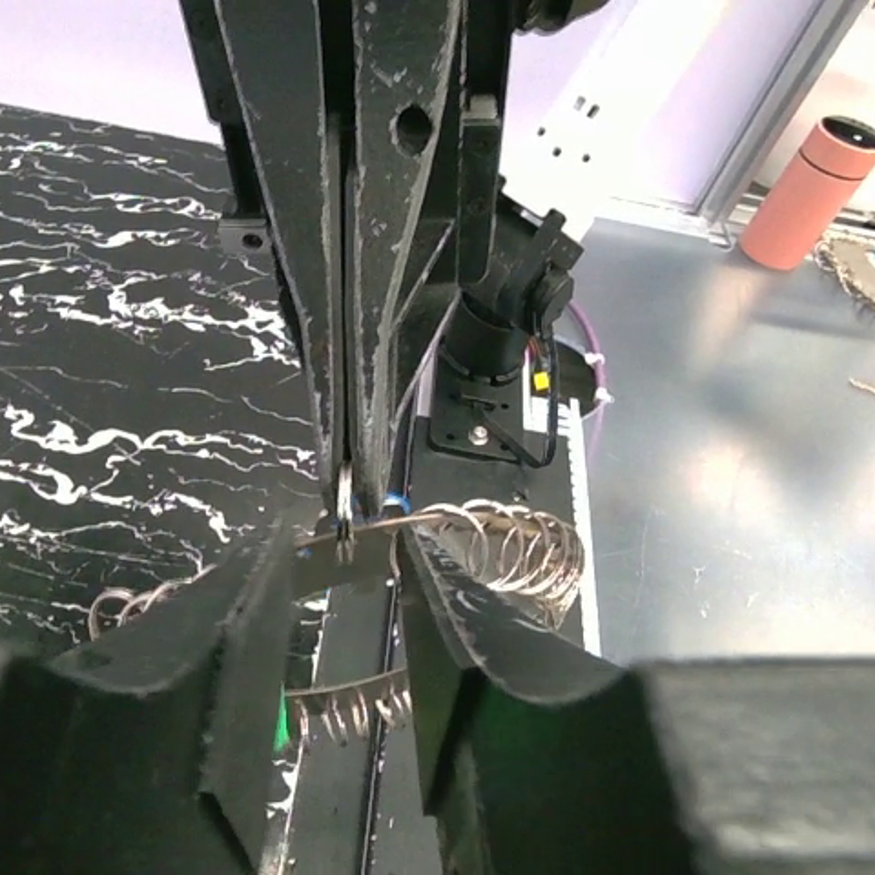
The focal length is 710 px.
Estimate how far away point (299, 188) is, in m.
0.147
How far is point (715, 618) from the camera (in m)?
0.464
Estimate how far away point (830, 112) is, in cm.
70.7
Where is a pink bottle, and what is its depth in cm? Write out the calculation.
Position in the image: (824, 190)
Opposite edges: (783, 172), (835, 212)
Size in the image = √((835 - 783)² + (212 - 172)²) = 66 px
Physical size ≈ 6.1 cm
Distance = focal length · physical size / size in the image = 710 · 6.1 / 66 = 65.6 cm
